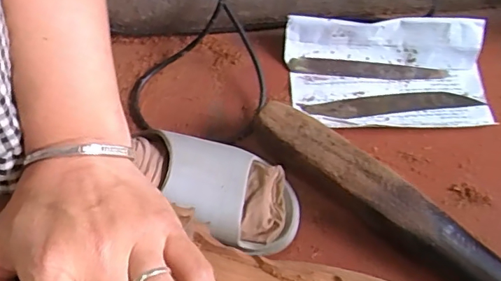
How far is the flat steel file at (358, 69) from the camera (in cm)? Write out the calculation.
Endpoints: (287, 63), (447, 76)
Real size ≈ 18.2 cm
Size in pixels = √((447 − 287)² + (76 − 63)²) = 161 px
Focal length ≈ 480 px
Depth = focal length × real size ÷ size in pixels = 480 × 18.2 ÷ 161 = 54.3 cm
